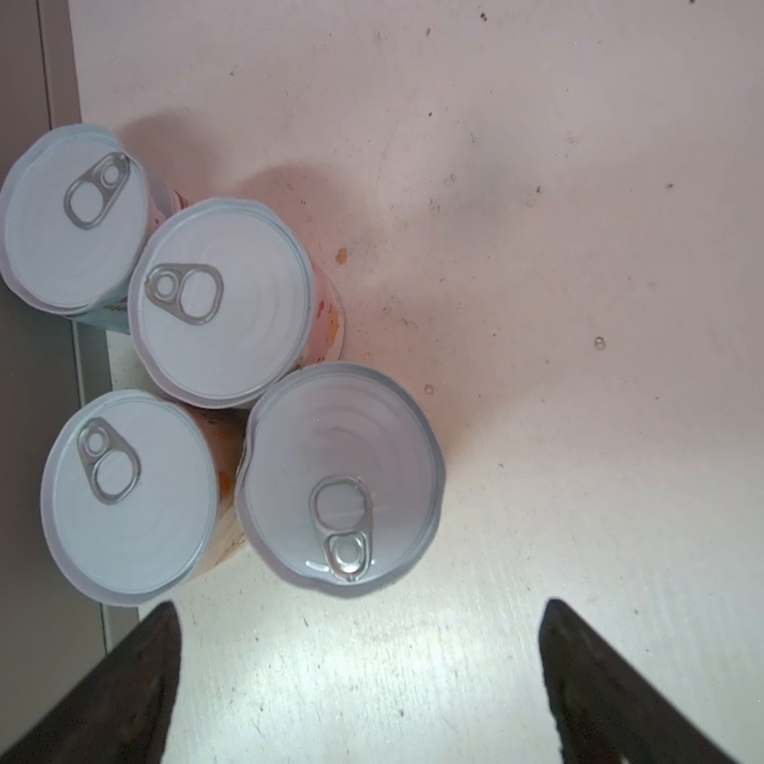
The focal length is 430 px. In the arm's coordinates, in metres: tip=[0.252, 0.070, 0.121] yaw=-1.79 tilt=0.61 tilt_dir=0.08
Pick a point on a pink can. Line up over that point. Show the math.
Pink can: pixel (235, 311)
Where the gripper would land: (379, 558)
Offset right in the picture: about -0.053 m
Offset up in the picture: about 0.082 m
Picture right, in the arm's axes = (cos(yaw), sin(yaw)) = (cos(-1.79), sin(-1.79)) = (-0.217, -0.976)
Picture up, in the arm's axes = (-sin(yaw), cos(yaw)) = (0.976, -0.217)
Move = offset right * picture right + offset up * picture up = -0.053 * (-0.217, -0.976) + 0.082 * (0.976, -0.217) = (0.092, 0.034) m
New position = tip + move = (0.252, 0.070) + (0.092, 0.034) = (0.344, 0.104) m
Distance to move = sqrt(0.092^2 + 0.034^2) = 0.098 m
Lined up to begin with (within 0.02 m)? 0.098 >= 0.02, so no
